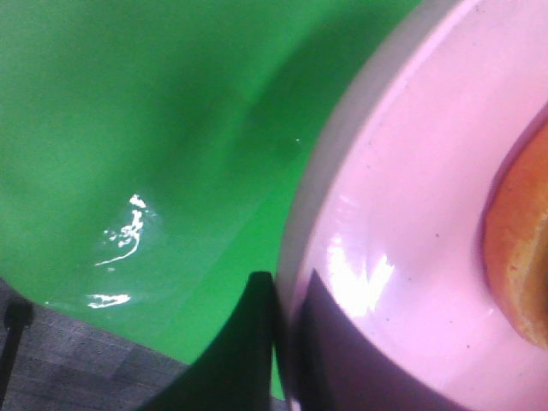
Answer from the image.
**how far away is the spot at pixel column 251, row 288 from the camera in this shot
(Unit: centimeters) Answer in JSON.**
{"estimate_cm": 10.4}

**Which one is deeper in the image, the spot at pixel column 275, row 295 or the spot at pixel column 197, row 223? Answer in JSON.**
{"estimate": "spot at pixel column 197, row 223"}

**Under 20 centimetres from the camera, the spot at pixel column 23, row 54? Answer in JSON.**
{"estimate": true}

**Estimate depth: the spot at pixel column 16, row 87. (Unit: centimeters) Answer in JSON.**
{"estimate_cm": 15.5}

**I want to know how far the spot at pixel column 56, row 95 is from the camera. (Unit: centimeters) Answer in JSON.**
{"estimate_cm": 16.2}

